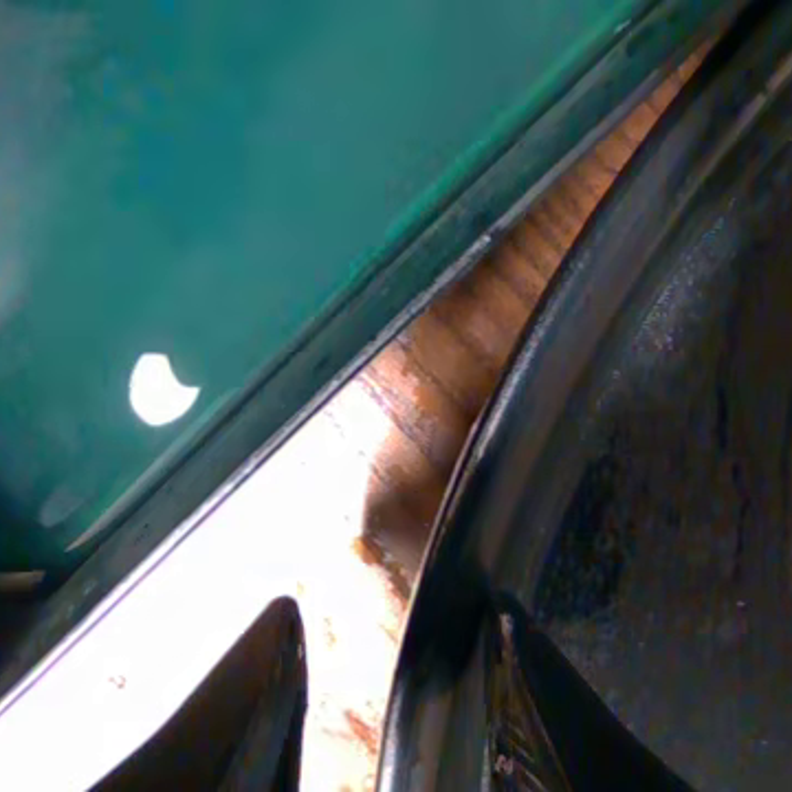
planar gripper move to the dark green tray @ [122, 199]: 3.7 cm left; 5.4 cm up
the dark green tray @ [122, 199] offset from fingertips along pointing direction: 3.4 cm
